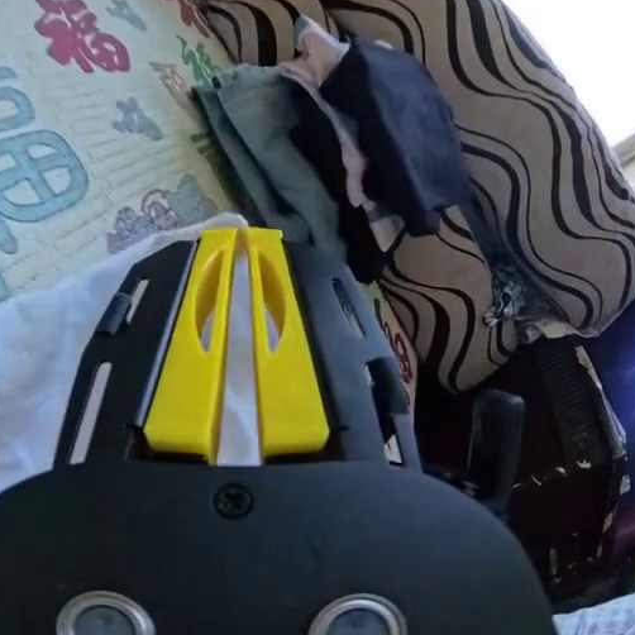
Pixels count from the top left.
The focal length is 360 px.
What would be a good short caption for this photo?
Gripper near a pile of folded clothes
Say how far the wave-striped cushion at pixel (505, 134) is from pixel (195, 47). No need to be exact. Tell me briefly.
approx 69 centimetres
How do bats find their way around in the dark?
Many bats use echolocation, making high-pitched calls and listening for the echoes.
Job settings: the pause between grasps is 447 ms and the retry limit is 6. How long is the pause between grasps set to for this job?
The pause between grasps is set to 447 ms.
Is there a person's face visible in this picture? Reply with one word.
No
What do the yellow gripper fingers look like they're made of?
Plastic
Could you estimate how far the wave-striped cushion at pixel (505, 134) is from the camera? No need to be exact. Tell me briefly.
The depth is 68 centimetres.
